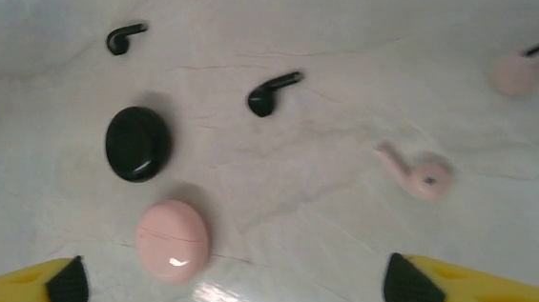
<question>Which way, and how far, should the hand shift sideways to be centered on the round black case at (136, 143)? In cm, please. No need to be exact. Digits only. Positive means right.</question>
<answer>-6</answer>
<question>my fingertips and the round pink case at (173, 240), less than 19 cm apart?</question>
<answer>Yes</answer>
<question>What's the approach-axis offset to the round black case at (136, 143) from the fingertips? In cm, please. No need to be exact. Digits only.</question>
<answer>14</answer>
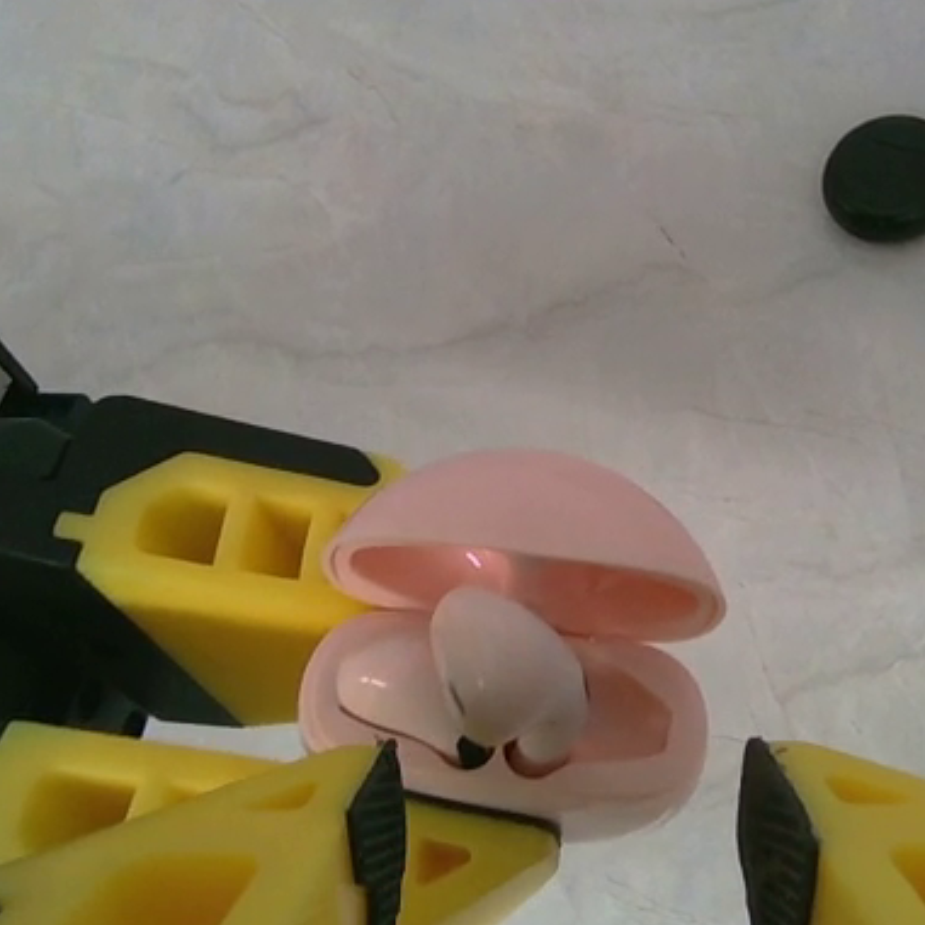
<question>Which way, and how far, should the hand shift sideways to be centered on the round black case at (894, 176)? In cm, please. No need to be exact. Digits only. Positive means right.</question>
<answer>12</answer>
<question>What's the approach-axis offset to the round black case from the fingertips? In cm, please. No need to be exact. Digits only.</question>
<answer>28</answer>
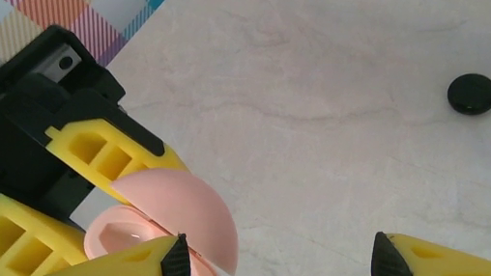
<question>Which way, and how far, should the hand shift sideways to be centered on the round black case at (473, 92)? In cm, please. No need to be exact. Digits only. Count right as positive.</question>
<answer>21</answer>
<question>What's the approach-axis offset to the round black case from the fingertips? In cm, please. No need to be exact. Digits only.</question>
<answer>31</answer>
